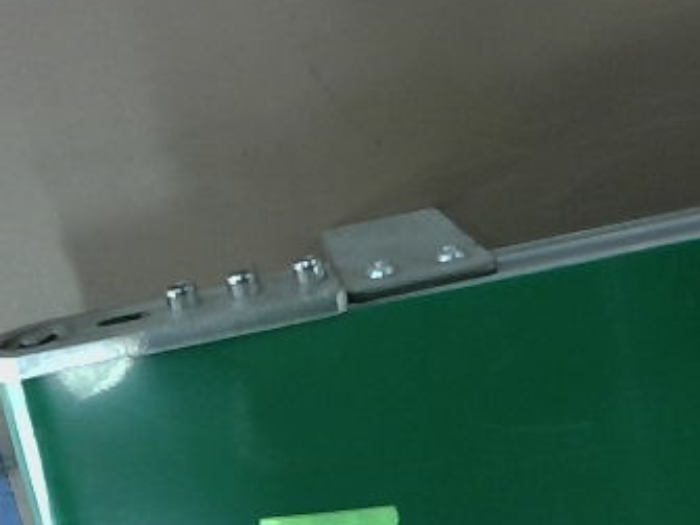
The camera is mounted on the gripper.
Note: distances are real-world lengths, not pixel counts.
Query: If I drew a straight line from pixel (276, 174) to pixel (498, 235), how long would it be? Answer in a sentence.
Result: That's roughly 2.6 in.
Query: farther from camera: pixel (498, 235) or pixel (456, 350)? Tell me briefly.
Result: Looks like pixel (498, 235).
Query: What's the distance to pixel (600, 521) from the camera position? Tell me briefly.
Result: Roughly 8.9 in from the viewpoint.
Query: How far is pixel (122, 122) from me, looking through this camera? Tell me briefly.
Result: Roughly 10.4 in from the viewpoint.
